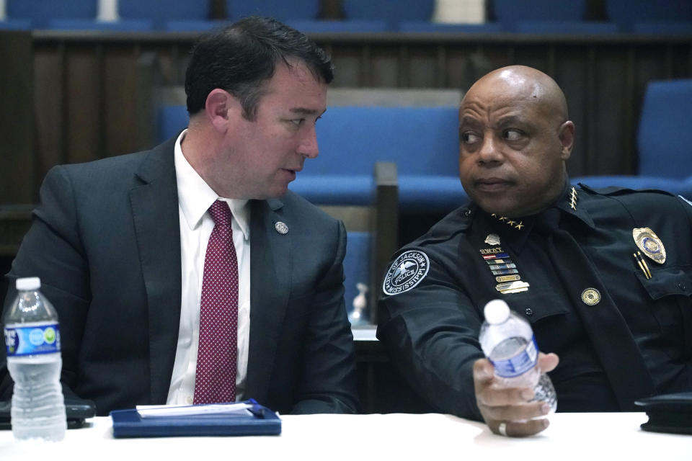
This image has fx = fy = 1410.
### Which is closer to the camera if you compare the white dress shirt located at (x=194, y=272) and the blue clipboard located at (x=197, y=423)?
the blue clipboard

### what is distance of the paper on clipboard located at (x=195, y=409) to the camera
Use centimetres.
180.7 cm

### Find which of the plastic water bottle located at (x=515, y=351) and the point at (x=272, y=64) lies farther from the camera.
the point at (x=272, y=64)

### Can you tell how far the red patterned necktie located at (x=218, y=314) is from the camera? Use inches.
85.9 in

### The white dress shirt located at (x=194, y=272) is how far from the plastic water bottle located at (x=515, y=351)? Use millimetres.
643 mm

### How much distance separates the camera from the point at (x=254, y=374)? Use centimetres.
219.9 cm

